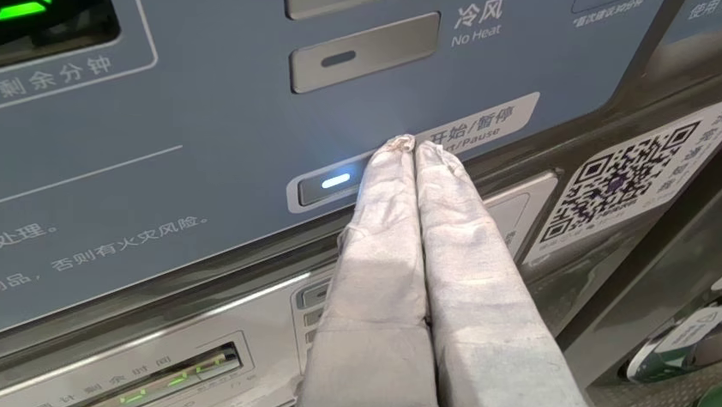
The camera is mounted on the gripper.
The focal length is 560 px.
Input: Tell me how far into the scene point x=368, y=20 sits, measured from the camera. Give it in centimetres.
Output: 8.9 centimetres
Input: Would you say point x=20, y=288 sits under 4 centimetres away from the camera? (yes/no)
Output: No
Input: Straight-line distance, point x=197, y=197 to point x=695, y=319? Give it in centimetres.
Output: 51.3 centimetres
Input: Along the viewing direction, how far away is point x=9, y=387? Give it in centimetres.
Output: 13.2 centimetres
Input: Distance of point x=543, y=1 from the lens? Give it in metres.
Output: 0.105 metres
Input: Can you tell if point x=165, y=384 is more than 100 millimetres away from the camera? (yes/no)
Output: Yes
